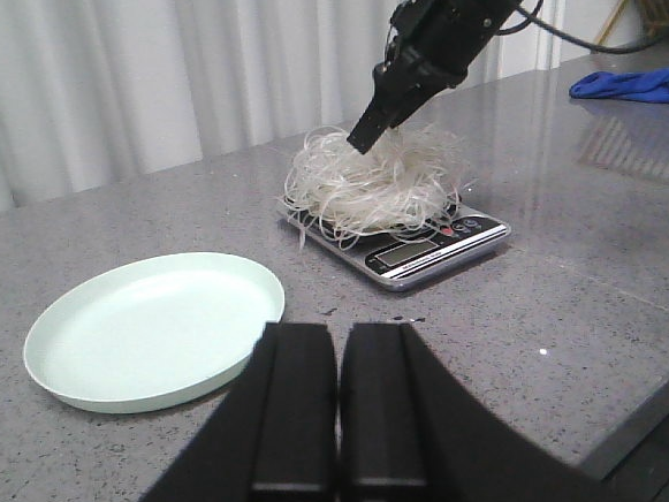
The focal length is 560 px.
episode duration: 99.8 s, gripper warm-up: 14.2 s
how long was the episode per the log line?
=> 99.8 s
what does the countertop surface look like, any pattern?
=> It's grey with fine dark and light speckles all over.
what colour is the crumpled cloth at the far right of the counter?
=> Bright blue
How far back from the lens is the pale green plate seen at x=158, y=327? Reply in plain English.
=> Measured from the camera, the pale green plate seen at x=158, y=327 is 44.1 centimetres away.
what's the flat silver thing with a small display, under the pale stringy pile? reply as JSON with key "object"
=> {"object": "digital scale"}
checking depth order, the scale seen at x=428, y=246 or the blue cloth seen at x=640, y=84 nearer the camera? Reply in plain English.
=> In the depth comparison of the scale seen at x=428, y=246 and the blue cloth seen at x=640, y=84, the closer one is the scale.
